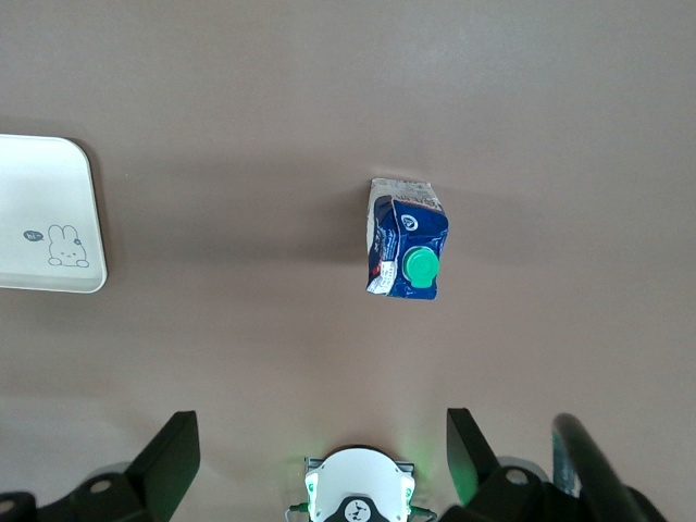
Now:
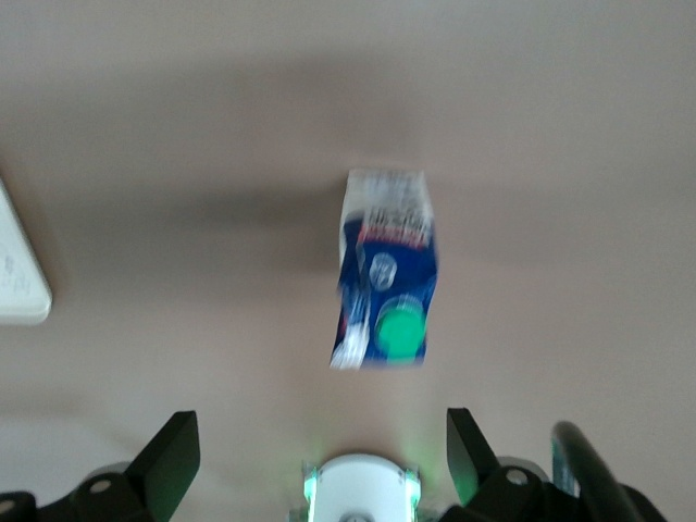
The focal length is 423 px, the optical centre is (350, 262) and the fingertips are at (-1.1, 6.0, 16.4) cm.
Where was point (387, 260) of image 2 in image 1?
[412, 216]
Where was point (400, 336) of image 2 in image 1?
[420, 270]
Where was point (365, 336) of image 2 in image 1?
[395, 269]
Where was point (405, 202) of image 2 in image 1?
[419, 194]
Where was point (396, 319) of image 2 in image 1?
[418, 257]
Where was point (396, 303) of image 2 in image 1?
[417, 249]
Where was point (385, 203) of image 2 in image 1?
[405, 193]
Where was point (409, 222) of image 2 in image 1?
[425, 201]
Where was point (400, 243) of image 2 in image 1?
[421, 205]
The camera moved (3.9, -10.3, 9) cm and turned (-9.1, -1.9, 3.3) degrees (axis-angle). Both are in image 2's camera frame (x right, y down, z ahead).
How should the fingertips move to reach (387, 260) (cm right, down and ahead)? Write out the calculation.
Same point in image 1: (412, 216)
Lens distortion: small
Corrected for the turn = (412, 216) rotated by (9.1, 1.9, -3.3) degrees = (424, 142)
Disparity in y = 142 - 260 = -118 px
Pixels from centre = 142 - 262 = -120 px
Depth = (focal length * move down - pixels from centre * move ahead) / disparity = (423 * (-10.3) - (-120) * 9) / (-118) = (-4356.9 - (-1080)) / (-118) = -3276.9 / (-118) = 27.8 cm
Right of the camera = (x - centre x) * depth / focal length = (387 - 350) * 27.8 / 423 = 2.4 cm
Down from the camera = (y - centre y) * depth / focal length = (260 - 262) * 27.8 / 423 = -0.1 cm
From the fingertips = (right, down, depth) - fingertips = (2.4, -0.1, 27.8) - (-1.1, 6.0, 16.4) = (3.5, -6.1, 11.4) cm
Would closing now pinch that exact spot? no
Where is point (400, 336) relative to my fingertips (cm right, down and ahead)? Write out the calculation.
Same point in image 1: (420, 270)
Lens distortion: small
Corrected for the turn = (420, 270) rotated by (9.1, 1.9, -3.3) degrees = (434, 198)
Disparity in y = 198 - 336 = -138 px
Pixels from centre = 198 - 262 = -64 px
Depth = (focal length * move down - pixels from centre * move ahead) / disparity = (423 * (-10.3) - (-64) * 9) / (-138) = (-4356.9 - (-576)) / (-138) = -3780.9 / (-138) = 27.4 cm
Right of the camera = (x - centre x) * depth / focal length = (400 - 350) * 27.4 / 423 = 3.2 cm
Down from the camera = (y - centre y) * depth / focal length = (336 - 262) * 27.4 / 423 = 4.8 cm
From the fingertips = (right, down, depth) - fingertips = (3.2, 4.8, 27.4) - (-1.1, 6.0, 16.4) = (4.3, -1.2, 11.0) cm
Would closing now pinch that exact spot? no
